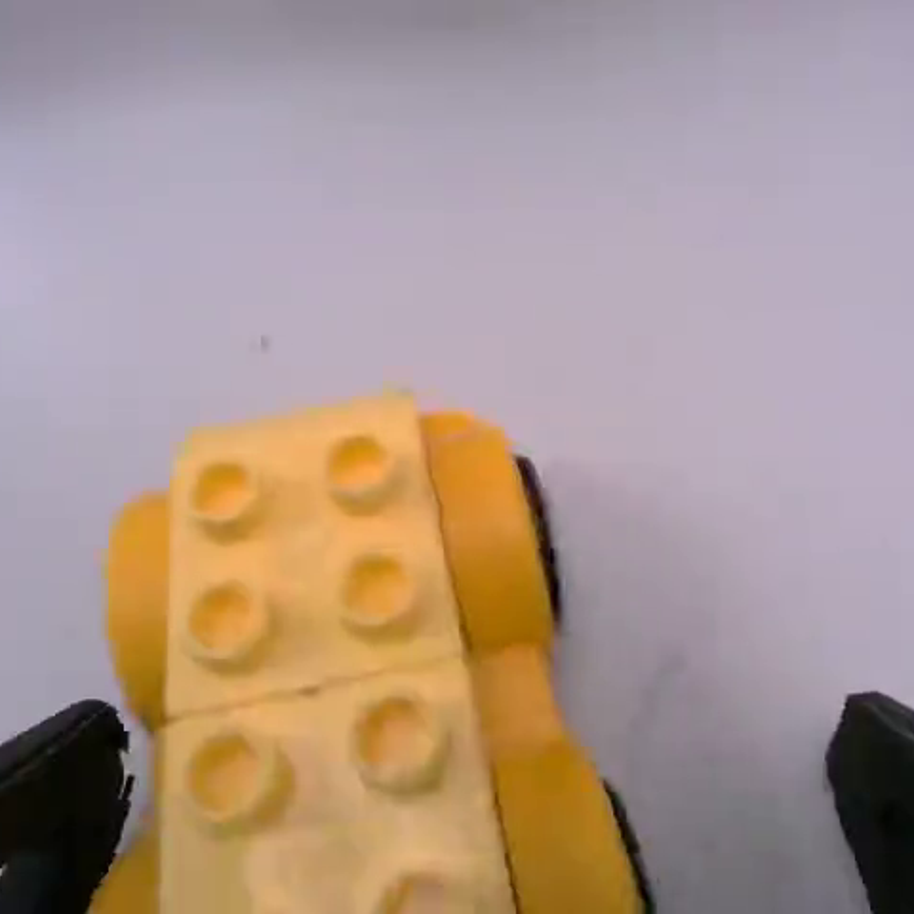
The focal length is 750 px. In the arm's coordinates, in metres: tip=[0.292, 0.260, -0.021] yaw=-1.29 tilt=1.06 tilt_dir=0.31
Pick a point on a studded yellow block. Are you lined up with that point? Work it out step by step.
Studded yellow block: at (336, 798)
Going straight down, the gripper lands at: (481, 739)
Offset right in the picture ≈ -0.013 m
Offset up in the picture ≈ -0.011 m
Picture right, in the arm's axes = (cos(yaw), sin(yaw)) = (cos(-1.29), sin(-1.29)) = (0.277, -0.961)
Picture up, in the arm's axes = (-sin(yaw), cos(yaw)) = (0.961, 0.277)
Move = offset right × picture right + offset up × picture up = -0.013 × (0.277, -0.961) + (-0.011) × (0.961, 0.277) = (-0.014, 0.009) m
Target = tip + move = (0.292, 0.260) + (-0.014, 0.009) = (0.278, 0.269) m
Length of the move = √((-0.014)² + 0.009²) = 0.017 m
Lined up (within 0.02 m)? 0.017 < 0.02, so yes
